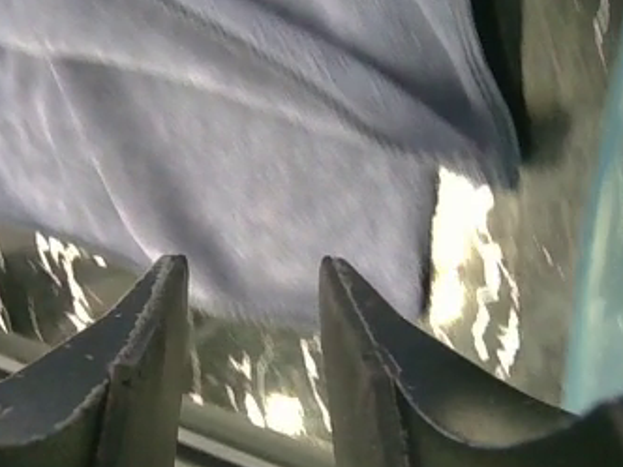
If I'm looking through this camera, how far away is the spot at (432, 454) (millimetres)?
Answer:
56 mm from the camera.
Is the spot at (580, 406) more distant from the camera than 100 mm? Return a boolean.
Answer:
true
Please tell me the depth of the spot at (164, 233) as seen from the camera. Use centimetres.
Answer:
Depth: 33.7 cm.
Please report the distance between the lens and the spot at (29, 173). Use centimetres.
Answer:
Maybe 37.8 cm.
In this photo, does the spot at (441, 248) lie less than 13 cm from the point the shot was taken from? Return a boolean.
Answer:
false
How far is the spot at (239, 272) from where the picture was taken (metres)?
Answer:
Roughly 0.320 m from the viewpoint.
